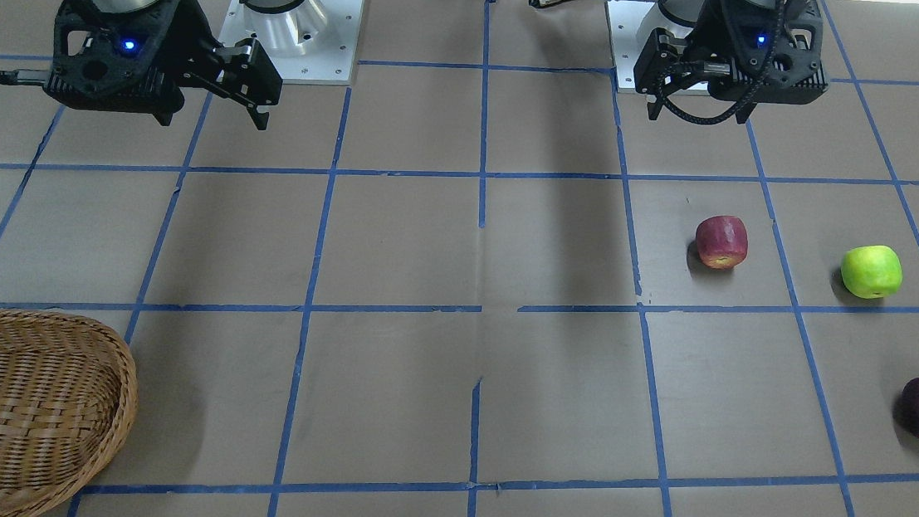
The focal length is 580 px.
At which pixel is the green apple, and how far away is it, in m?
(867, 271), 0.840 m
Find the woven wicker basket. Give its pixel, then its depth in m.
(65, 387), 0.752 m
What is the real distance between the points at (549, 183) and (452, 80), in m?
0.285
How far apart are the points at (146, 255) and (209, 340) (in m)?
0.184
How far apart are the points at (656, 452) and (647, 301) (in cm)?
21.3
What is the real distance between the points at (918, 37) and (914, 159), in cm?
32.5
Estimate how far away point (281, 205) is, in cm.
92.5
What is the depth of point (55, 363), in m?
0.770
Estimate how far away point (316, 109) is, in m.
1.027
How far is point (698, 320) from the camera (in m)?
0.860
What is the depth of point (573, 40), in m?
1.138
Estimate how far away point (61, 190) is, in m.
0.915
